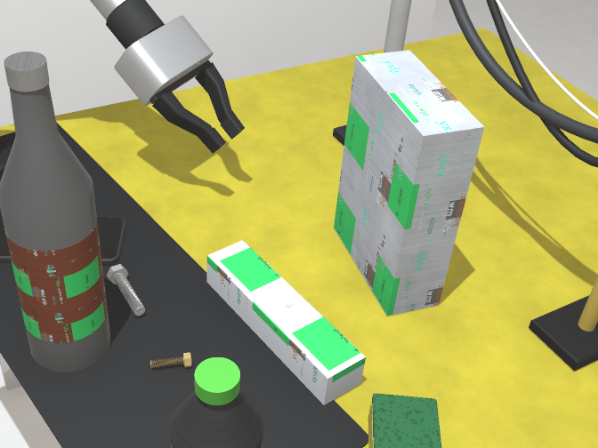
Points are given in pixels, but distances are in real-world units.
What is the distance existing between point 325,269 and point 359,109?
0.183m

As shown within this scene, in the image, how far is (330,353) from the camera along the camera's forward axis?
72.5cm

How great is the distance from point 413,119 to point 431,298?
0.702ft

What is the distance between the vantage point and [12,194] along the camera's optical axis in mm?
616

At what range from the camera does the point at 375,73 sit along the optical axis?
30.08 inches

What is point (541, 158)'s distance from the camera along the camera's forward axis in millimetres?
1075

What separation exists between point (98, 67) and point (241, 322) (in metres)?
0.611

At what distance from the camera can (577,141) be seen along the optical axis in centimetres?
111.5

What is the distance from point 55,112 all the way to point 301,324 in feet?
2.242

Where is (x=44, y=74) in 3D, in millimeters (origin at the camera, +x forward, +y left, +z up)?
(574, 186, 109)

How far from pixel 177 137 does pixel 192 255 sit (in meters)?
0.239

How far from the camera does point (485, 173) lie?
103.8 centimetres

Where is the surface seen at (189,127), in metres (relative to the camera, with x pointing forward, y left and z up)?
(0.882, 0.121, 0.107)

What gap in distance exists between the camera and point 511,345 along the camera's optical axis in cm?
80.5

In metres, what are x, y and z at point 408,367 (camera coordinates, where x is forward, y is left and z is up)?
(0.772, -0.106, -0.139)

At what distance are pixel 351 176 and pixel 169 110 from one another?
21.2 cm

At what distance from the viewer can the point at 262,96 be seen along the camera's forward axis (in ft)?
3.782

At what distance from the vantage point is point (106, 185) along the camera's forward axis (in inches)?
37.77
